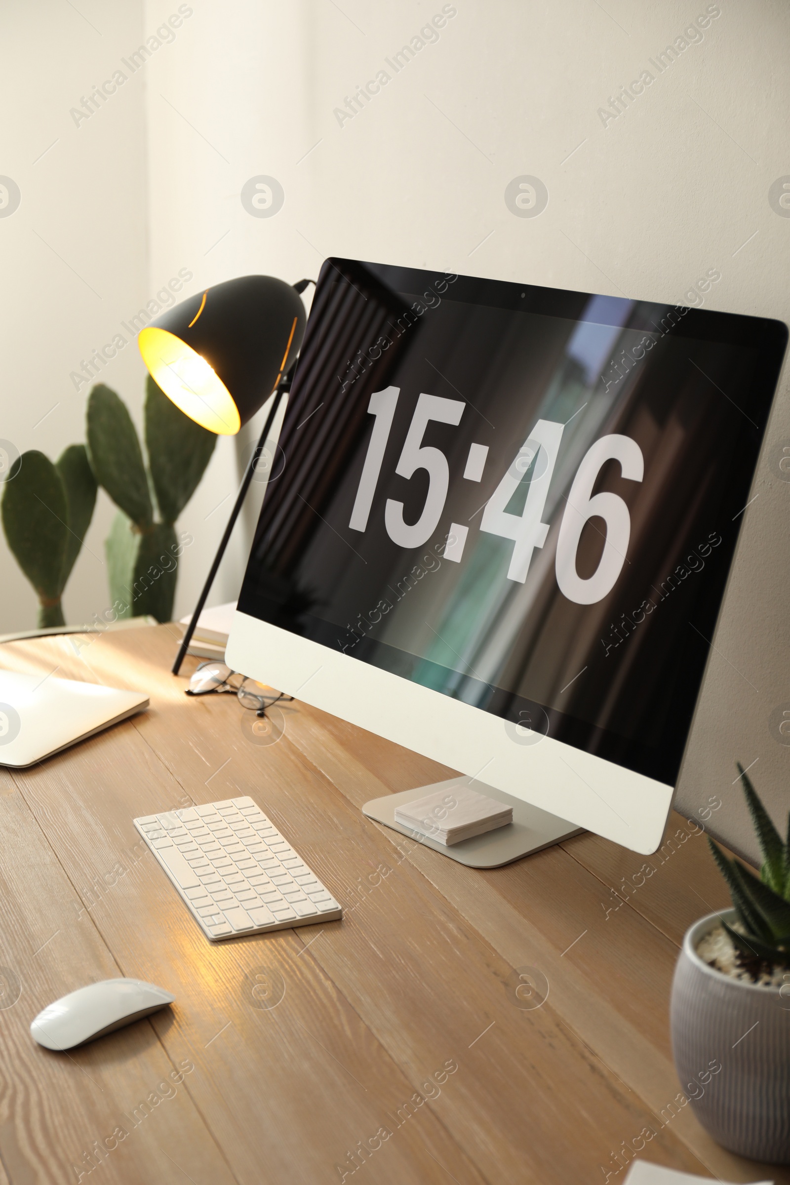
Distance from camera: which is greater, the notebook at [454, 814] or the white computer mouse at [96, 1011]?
The notebook lies farther out.
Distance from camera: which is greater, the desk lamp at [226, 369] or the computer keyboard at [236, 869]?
The desk lamp lies farther out.
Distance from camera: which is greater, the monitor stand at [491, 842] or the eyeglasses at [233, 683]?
The eyeglasses lies farther out.
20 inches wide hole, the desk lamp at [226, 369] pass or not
Yes
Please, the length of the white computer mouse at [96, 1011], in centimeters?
close to 10.5 centimeters
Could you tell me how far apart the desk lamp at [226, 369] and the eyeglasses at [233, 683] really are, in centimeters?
Roughly 37.9 centimeters in a straight line.
